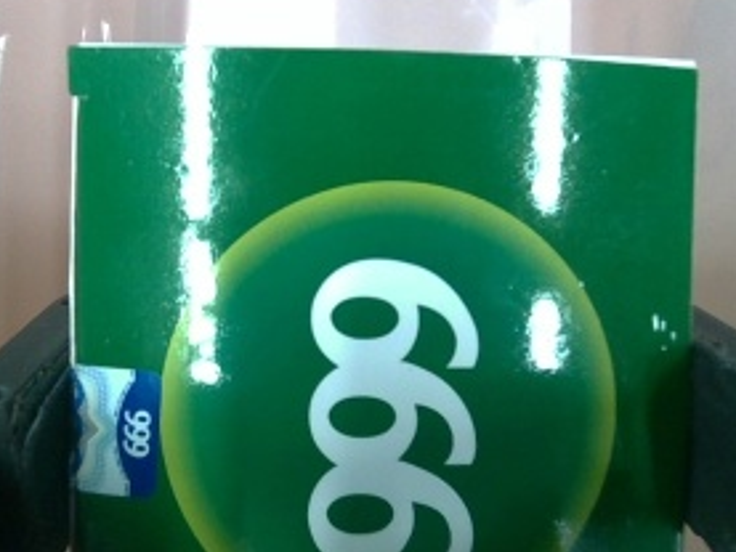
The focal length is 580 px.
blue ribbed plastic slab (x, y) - blue ribbed plastic slab not visible
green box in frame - yes
